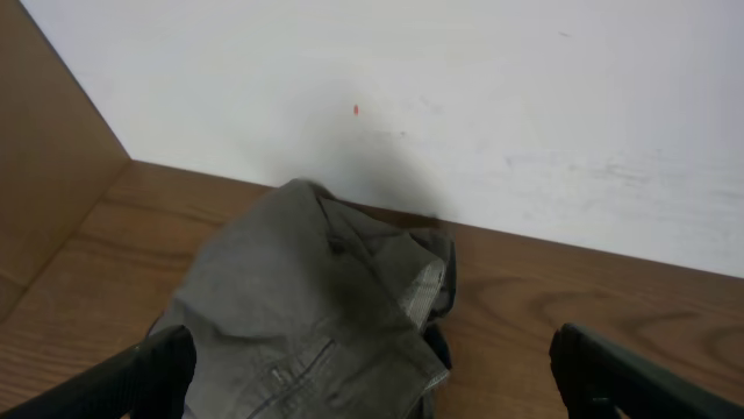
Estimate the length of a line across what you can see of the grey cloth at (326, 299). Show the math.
Physical size ≈ 26.6 cm
Edge pixels: (172, 299), (435, 299)
Size in the image = 435 − 172 = 263 px
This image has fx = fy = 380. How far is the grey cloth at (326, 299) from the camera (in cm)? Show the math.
Depth = focal length × physical size / size in the image = 380 × 26.6 / 263 = 38.4 cm
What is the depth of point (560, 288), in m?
0.484
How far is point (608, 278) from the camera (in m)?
0.495
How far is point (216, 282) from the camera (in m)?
0.384
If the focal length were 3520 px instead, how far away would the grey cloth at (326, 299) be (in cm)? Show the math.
Depth = focal length × physical size / size in the image = 3520 × 26.6 / 263 = 356.0 cm
